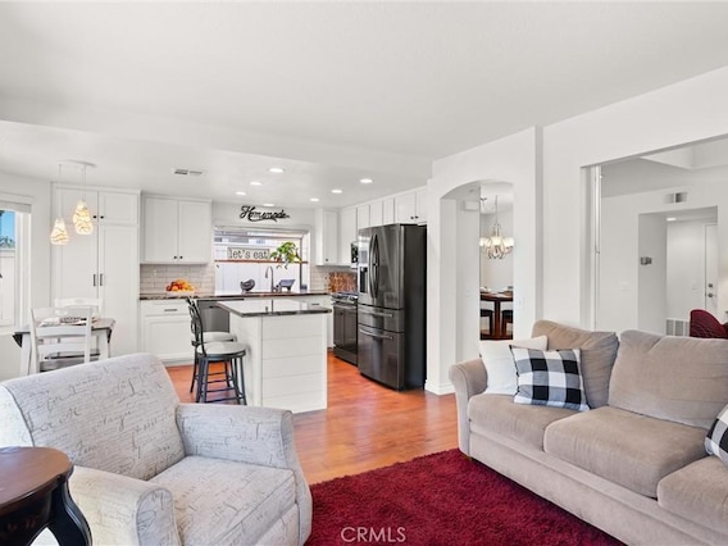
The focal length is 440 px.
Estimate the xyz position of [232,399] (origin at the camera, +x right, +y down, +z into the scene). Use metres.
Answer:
(-1.23, 1.18, 4.14)

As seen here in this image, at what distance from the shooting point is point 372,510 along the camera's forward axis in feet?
7.69

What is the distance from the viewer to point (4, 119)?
9.99ft

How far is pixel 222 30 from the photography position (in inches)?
82.9

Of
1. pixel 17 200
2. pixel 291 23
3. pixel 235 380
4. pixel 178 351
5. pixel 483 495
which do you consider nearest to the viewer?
pixel 291 23

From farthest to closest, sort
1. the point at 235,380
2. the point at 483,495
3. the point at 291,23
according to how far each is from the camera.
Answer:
1. the point at 235,380
2. the point at 483,495
3. the point at 291,23

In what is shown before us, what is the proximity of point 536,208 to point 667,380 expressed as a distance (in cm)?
160

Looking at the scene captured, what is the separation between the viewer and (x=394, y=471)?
280 cm

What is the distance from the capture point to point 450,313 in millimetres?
4632

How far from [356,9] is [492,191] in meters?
5.07

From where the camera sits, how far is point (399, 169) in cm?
445

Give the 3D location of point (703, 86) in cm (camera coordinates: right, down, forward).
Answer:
(197, -108, 251)

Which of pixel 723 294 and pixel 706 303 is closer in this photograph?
pixel 723 294

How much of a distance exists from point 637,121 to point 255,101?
8.34ft

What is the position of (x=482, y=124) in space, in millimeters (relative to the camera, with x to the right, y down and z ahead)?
(937, -1168, 3449)

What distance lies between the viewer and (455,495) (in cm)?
251

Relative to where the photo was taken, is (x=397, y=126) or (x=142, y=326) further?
(x=142, y=326)

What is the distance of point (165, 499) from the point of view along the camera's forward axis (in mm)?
1374

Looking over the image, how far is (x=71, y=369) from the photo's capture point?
5.88ft

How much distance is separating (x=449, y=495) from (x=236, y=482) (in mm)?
1340

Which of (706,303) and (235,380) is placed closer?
(235,380)

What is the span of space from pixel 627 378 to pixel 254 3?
2761 millimetres

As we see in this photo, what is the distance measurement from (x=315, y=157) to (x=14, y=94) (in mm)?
2152
